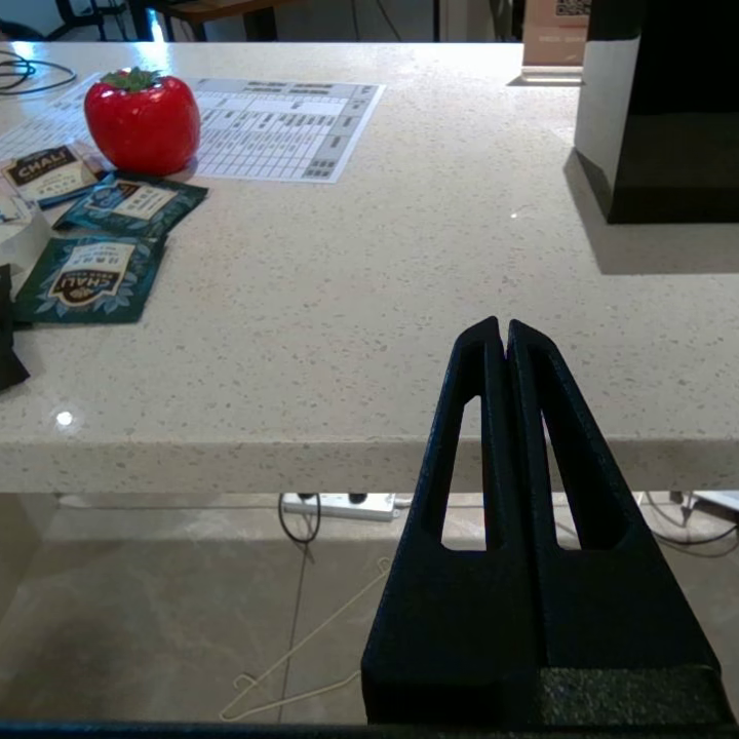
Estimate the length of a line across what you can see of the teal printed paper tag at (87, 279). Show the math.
Physical size ≈ 7.6 cm
Opposite edges: (27, 279), (154, 279)
Size in the image = 154 − 27 = 127 px
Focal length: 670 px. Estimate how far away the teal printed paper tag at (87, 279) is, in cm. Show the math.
Depth = focal length × physical size / size in the image = 670 × 7.6 / 127 = 40.1 cm
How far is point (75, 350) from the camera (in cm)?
35.7
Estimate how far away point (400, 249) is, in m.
0.43
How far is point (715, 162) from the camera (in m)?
0.43
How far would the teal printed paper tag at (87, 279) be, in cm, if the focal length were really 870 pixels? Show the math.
Depth = focal length × physical size / size in the image = 870 × 7.6 / 127 = 52.1 cm
